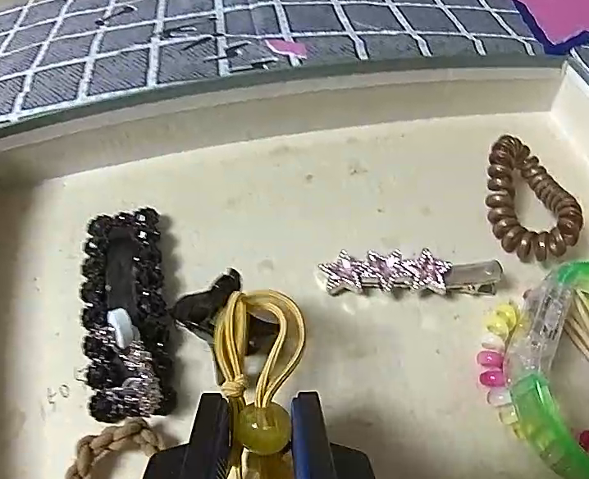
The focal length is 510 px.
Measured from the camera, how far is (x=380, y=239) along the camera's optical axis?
0.608ft

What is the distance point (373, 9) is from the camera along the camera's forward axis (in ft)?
1.022

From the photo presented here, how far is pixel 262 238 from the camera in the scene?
18.4cm

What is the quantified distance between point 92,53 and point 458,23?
0.235 meters

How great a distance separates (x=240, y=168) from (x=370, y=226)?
5.9 centimetres

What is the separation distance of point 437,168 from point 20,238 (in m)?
0.176

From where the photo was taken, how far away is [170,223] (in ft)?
0.619

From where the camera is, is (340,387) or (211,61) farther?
(211,61)

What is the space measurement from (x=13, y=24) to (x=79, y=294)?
0.280 meters

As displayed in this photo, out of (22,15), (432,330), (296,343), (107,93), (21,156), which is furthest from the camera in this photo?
(22,15)

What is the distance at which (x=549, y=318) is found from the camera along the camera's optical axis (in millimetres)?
142

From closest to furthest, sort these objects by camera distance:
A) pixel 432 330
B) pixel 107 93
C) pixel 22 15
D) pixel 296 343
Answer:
pixel 296 343
pixel 432 330
pixel 107 93
pixel 22 15

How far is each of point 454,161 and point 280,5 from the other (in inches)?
6.75

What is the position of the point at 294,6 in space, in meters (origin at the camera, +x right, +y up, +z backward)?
(0.001, 0.153, -0.308)

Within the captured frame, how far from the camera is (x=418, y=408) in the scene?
0.476 feet

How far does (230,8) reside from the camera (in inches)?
12.14

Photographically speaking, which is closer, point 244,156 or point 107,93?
point 244,156

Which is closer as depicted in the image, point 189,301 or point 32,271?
point 189,301

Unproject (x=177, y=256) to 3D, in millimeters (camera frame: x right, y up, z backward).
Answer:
(-42, -6, -178)

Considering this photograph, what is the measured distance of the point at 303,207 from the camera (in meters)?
0.195

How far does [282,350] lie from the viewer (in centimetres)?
13.3

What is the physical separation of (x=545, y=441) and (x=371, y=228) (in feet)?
0.323

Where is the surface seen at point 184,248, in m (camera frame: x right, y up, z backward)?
(-0.040, -0.003, -0.181)
